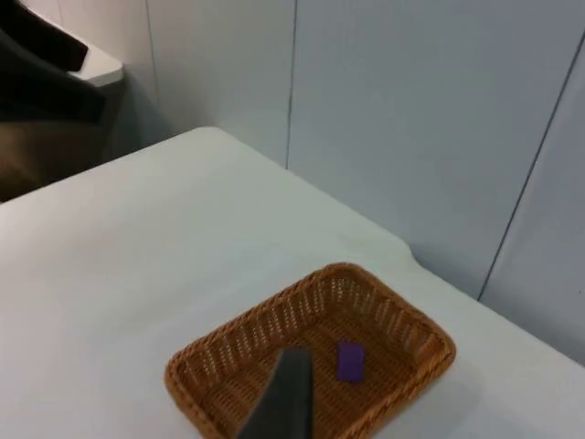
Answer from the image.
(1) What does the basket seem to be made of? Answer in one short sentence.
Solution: It seems to be made of woven brown wicker or a similar material.
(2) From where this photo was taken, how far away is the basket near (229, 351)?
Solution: 645 millimeters
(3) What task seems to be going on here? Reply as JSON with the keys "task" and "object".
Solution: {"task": "picking up an object or placing it", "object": "small purple block"}
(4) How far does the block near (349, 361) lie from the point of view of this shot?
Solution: 656 millimeters
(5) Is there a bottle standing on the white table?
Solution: No, there isn't one.
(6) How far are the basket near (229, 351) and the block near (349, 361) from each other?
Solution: 141 millimeters
